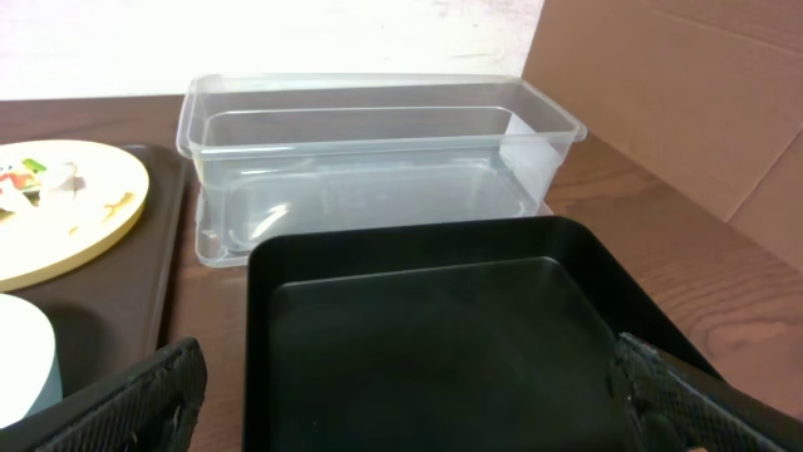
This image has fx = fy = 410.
the yellow plate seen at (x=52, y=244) distance from fingertips - 33.5 centimeters
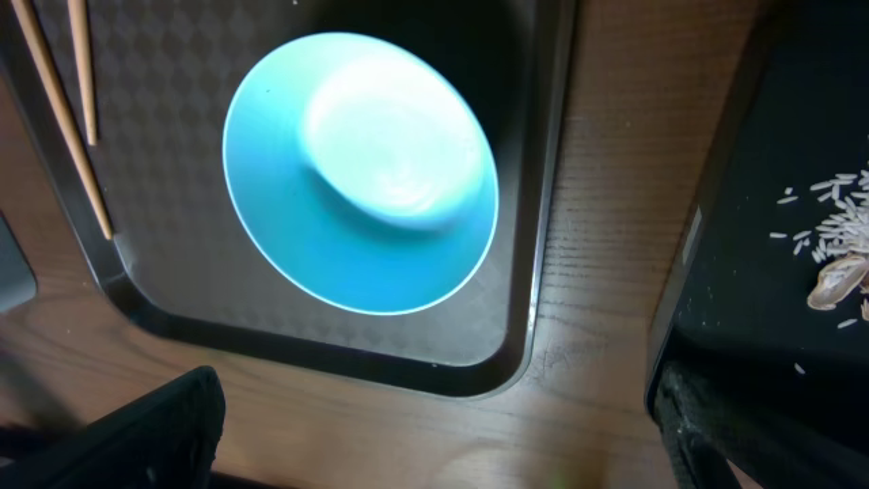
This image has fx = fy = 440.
the black tray seen at (x=185, y=276) distance from fingertips - 26.4 centimeters
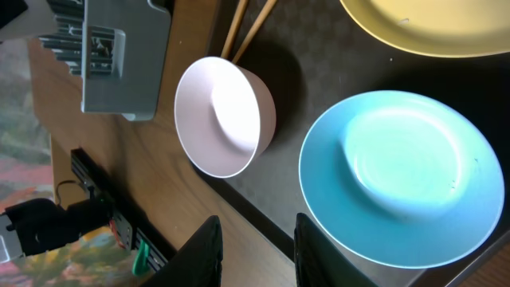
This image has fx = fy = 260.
the light blue bowl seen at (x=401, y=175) distance from fingertips - 15.9 centimeters
